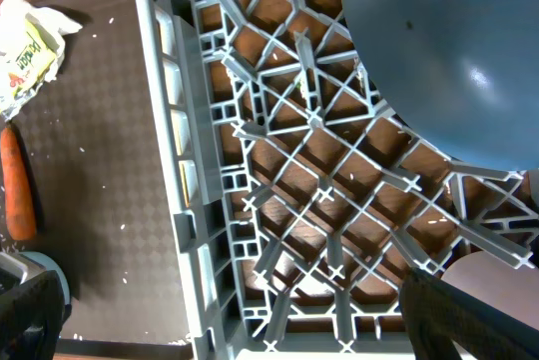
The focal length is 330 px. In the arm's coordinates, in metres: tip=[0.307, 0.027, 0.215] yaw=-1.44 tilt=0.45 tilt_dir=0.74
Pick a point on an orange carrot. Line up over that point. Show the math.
Orange carrot: pixel (20, 209)
Going straight down, the gripper lands at: (298, 201)
Offset right in the image ≈ -0.318 m
Offset up in the image ≈ -0.021 m
Image right, in the arm's axes = (cos(yaw), sin(yaw)) = (cos(-1.44), sin(-1.44)) = (0.130, -0.991)
Image up, in the arm's axes = (-sin(yaw), cos(yaw)) = (0.991, 0.130)
Move = offset right · image right + offset up · image up = -0.318 · (0.130, -0.991) + (-0.021) · (0.991, 0.130) = (-0.062, 0.312) m
Goal = tip + move = (0.307, 0.027) + (-0.062, 0.312) = (0.245, 0.339) m
Distance to move = √((-0.062)² + 0.312²) = 0.318 m
Lined up to begin with (within 0.02 m)? 0.318 ≥ 0.02, so no
